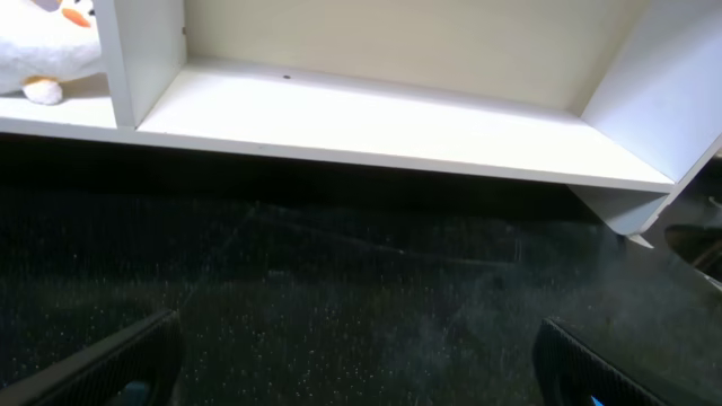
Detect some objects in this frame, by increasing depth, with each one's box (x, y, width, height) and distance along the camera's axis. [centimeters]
white plush toy: [0, 0, 103, 105]; 26.9 cm
white shelf: [0, 76, 116, 56]; 29.5 cm
white shelf: [139, 62, 534, 130]; 35.2 cm
white shelf: [185, 0, 464, 113]; 49.5 cm

